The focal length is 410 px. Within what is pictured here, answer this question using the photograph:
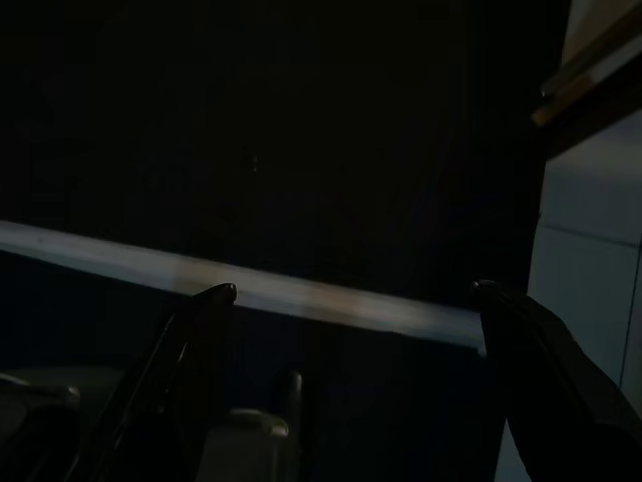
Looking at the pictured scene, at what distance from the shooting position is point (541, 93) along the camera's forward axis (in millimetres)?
709

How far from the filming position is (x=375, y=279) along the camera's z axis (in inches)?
25.47

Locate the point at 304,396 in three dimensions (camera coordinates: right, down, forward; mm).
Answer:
(-26, 246, 616)

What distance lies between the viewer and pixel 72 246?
0.692 m

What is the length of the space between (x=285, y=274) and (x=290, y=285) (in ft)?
0.064

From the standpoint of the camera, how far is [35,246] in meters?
0.697

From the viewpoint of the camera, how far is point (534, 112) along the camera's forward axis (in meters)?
0.704

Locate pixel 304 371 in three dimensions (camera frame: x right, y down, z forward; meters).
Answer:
(-0.026, 0.210, 0.624)

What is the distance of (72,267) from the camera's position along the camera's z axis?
2.237 feet

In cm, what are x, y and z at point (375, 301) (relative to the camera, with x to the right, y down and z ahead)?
(8.6, 10.6, 64.1)

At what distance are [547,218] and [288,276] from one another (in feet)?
1.469

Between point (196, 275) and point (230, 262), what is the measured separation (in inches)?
2.31

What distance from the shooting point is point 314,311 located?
2.097ft

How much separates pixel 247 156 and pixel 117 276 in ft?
0.971

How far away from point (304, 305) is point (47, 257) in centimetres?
44.8

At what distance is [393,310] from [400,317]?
0.60 inches

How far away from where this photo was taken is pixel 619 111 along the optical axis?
0.520m

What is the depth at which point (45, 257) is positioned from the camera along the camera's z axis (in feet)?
2.265
